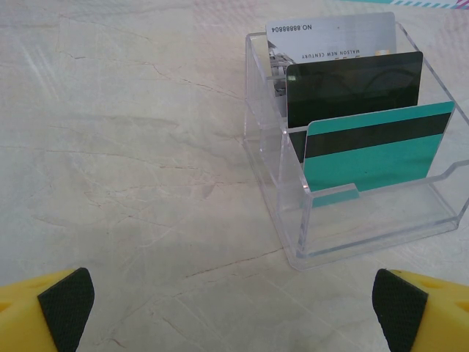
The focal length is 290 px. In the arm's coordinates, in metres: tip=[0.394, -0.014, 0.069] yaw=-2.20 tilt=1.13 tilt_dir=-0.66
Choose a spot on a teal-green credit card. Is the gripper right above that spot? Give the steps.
Teal-green credit card: pixel (377, 149)
Spot straight below the gripper: (224, 321)
Offset right in the picture: about 0.079 m
Offset up in the picture: about 0.075 m
Picture right, in the arm's axes = (cos(yaw), sin(yaw)) = (cos(-2.20), sin(-2.20)) = (-0.589, -0.808)
Picture up, in the arm's axes = (-sin(yaw), cos(yaw)) = (0.808, -0.589)
Move = offset right * picture right + offset up * picture up = 0.079 * (-0.589, -0.808) + 0.075 * (0.808, -0.589) = (0.014, -0.108) m
Target = tip + move = (0.394, -0.014) + (0.014, -0.108) = (0.408, -0.122) m
Distance to move = sqrt(0.014^2 + (-0.108)^2) = 0.109 m
Lined up (within 0.02 m)? 0.109 >= 0.02, so no
